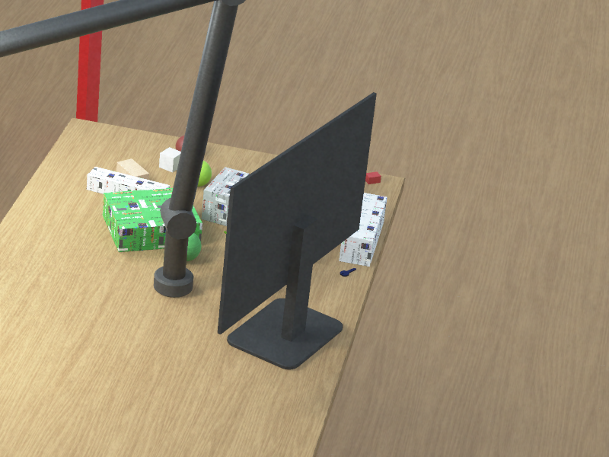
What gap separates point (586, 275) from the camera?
601.1cm

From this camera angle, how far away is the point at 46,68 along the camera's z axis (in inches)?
270.02

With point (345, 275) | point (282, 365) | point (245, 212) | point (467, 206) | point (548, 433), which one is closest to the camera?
point (245, 212)

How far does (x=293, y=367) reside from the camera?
4.026 meters

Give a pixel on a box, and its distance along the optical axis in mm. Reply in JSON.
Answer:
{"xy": [138, 218], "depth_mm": 4368}

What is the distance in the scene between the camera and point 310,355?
4071mm

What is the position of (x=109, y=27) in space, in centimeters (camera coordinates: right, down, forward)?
(-38.0, -39.2, 387.1)

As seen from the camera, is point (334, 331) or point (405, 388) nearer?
point (334, 331)

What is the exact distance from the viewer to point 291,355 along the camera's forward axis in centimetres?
405.6

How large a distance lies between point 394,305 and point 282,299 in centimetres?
155.7

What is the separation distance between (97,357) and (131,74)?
2997mm

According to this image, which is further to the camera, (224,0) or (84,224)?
(84,224)

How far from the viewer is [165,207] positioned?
415.8 centimetres

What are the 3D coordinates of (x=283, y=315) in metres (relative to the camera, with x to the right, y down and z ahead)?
(-0.043, 0.179, 4.081)

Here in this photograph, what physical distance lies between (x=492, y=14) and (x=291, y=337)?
3.768 m

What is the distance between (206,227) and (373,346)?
3.933 feet

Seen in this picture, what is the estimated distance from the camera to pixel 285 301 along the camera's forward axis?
13.327 ft

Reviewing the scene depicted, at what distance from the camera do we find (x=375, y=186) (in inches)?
186.10
